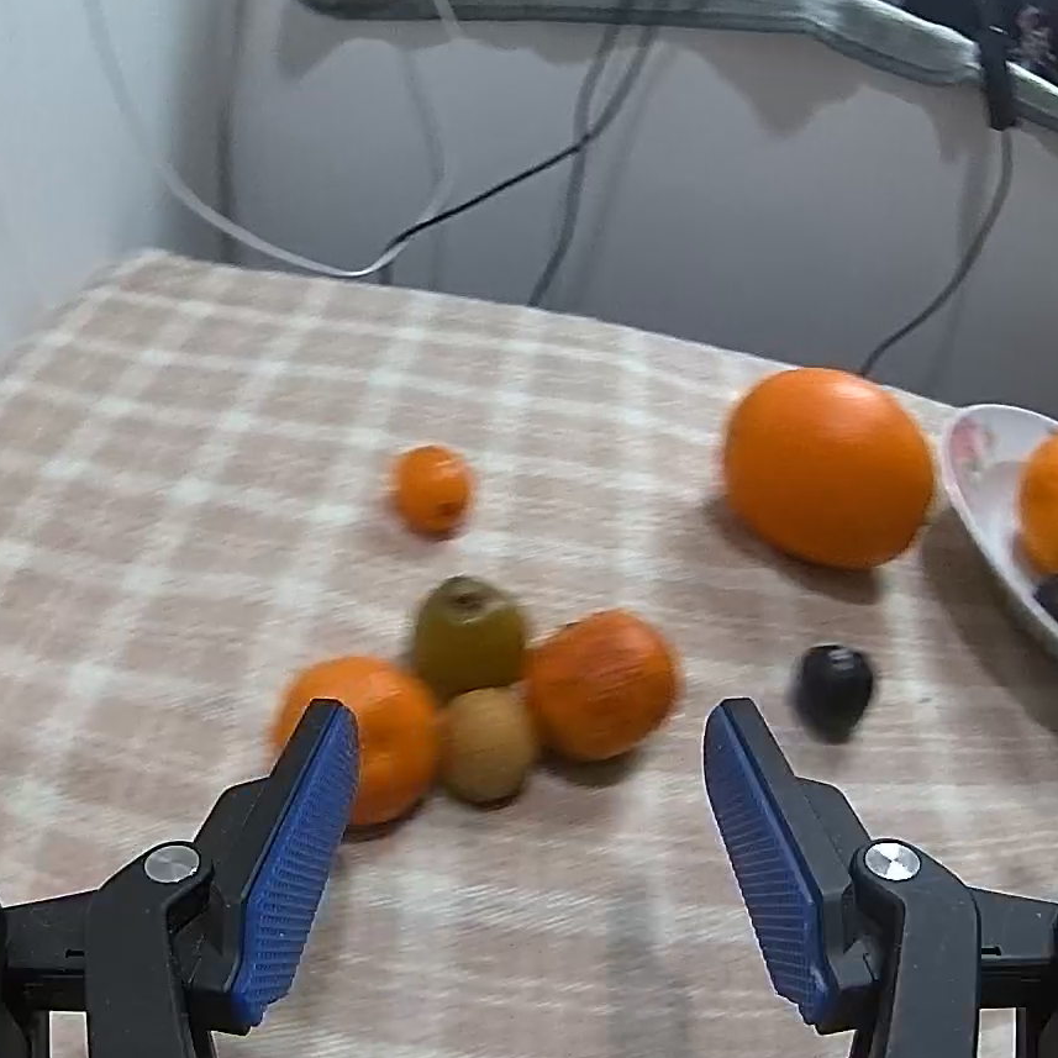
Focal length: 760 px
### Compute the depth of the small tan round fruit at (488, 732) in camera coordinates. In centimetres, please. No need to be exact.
16 centimetres

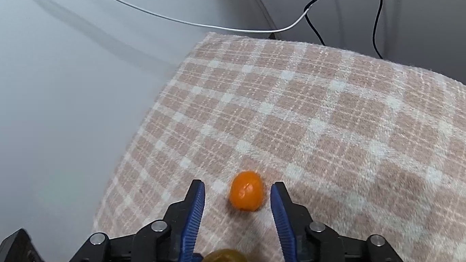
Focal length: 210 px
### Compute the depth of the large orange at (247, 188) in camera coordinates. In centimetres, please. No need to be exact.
13 centimetres

